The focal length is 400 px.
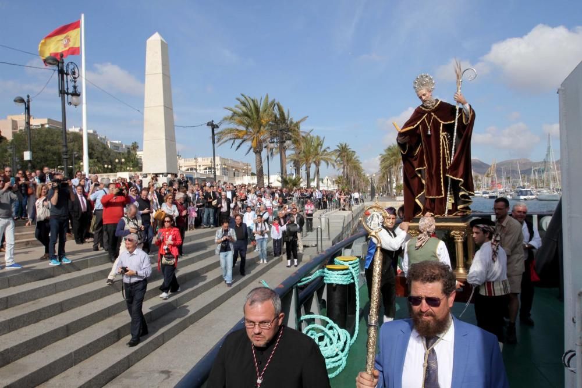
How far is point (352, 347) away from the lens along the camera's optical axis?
452 cm

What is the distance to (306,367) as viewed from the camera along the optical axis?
2.20 meters

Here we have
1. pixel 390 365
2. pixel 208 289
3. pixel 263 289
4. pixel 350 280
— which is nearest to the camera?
pixel 390 365

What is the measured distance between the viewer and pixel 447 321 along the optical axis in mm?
1947

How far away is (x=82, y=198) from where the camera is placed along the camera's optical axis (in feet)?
35.6

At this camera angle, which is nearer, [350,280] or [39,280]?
[350,280]

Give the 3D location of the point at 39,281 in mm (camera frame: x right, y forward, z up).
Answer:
(-4901, 7812, -1700)

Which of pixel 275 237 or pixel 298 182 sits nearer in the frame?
pixel 275 237

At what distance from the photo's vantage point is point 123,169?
224 ft

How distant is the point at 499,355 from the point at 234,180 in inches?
2586

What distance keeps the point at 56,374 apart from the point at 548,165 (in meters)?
54.8

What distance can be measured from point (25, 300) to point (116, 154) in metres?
73.1

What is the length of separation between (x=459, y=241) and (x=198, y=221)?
43.1ft

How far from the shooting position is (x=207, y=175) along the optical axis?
5697 centimetres

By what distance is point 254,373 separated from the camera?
2.18 meters

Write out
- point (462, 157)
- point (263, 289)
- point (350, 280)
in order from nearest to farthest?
point (263, 289) < point (350, 280) < point (462, 157)

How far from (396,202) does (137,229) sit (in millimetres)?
33292

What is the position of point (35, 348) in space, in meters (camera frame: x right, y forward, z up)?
(-3.85, 6.04, -2.32)

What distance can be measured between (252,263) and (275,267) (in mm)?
857

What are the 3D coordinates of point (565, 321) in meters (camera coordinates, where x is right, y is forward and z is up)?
(1.69, 2.47, -0.79)

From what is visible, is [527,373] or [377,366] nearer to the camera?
[377,366]

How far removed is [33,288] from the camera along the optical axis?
7277 mm

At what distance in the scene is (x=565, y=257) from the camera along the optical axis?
8.09ft
